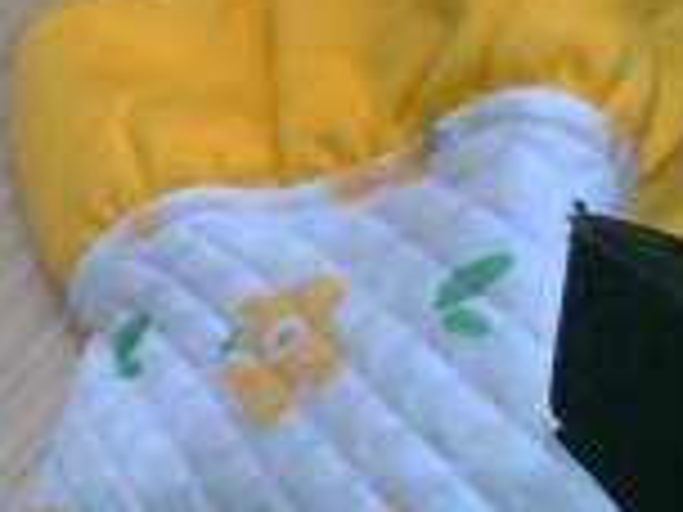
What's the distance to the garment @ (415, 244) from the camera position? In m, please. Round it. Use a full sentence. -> The z-distance from the camera to the garment @ (415, 244) is 0.17 metres.
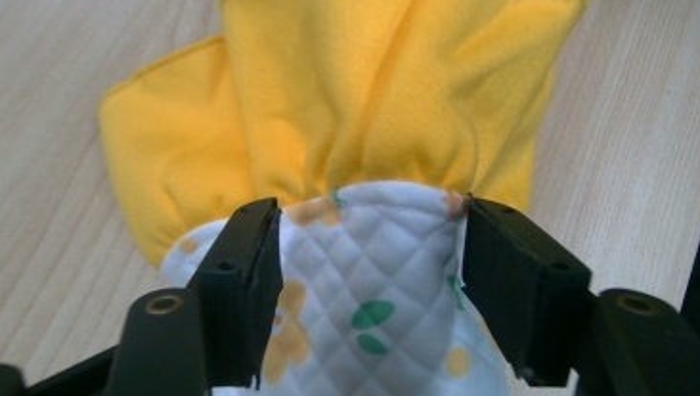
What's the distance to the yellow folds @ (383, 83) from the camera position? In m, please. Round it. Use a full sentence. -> The z-distance from the camera to the yellow folds @ (383, 83) is 0.12 metres.
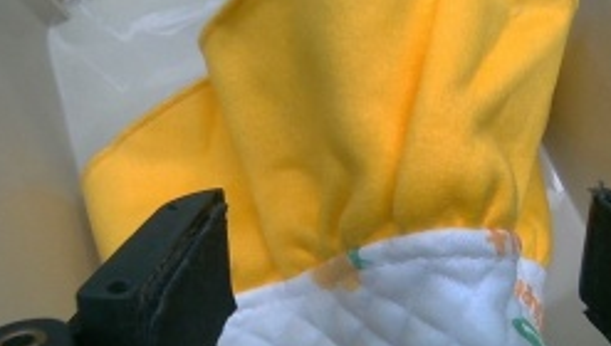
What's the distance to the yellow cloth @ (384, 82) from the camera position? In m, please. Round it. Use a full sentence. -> The z-distance from the camera to the yellow cloth @ (384, 82) is 0.11 metres.
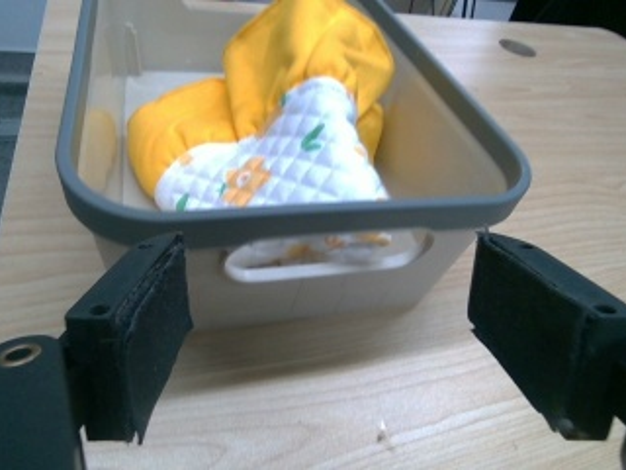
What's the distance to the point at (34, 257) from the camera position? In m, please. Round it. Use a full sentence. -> The z-distance from the camera to the point at (34, 257) is 0.21 metres.
